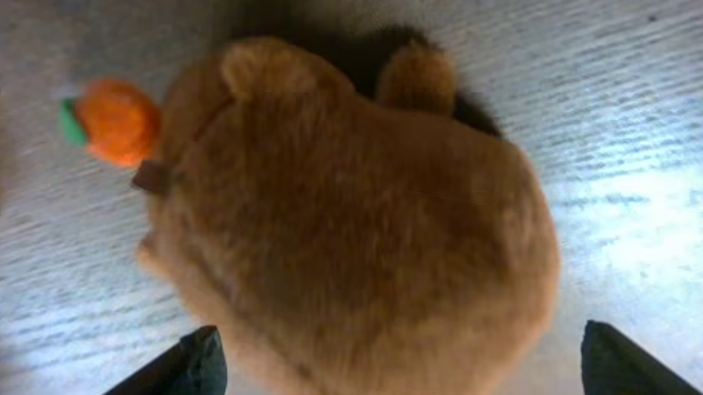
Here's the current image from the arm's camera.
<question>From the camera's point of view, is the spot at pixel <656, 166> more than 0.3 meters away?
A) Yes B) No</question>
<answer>B</answer>
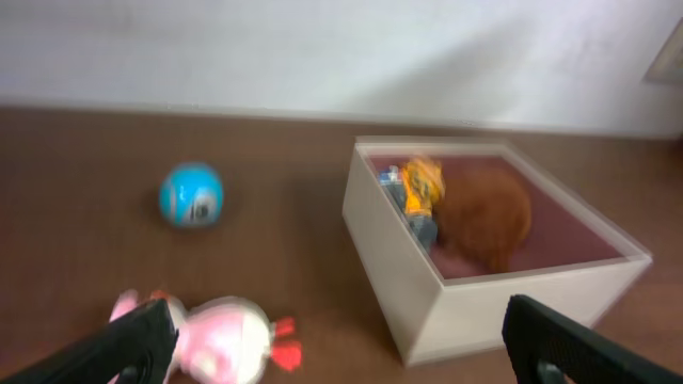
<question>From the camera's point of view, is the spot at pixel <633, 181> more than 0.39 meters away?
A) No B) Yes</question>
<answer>B</answer>
